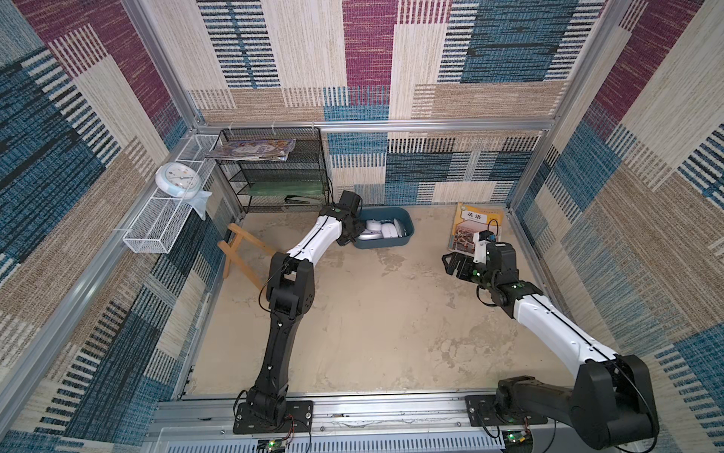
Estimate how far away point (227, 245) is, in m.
0.81
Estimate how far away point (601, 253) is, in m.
0.81
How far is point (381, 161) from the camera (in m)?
1.09
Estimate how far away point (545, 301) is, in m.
0.57
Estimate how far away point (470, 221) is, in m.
1.16
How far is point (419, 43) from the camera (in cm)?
77.8
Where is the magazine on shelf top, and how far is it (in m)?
(252, 147), 0.918 m
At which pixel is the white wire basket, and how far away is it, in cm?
(182, 178), 76.7 cm
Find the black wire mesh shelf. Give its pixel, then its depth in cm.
(298, 183), 113.8 cm
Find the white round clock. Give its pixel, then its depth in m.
(179, 179), 0.762 m
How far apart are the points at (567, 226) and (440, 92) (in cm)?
60.0
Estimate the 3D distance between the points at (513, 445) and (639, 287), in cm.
49.6
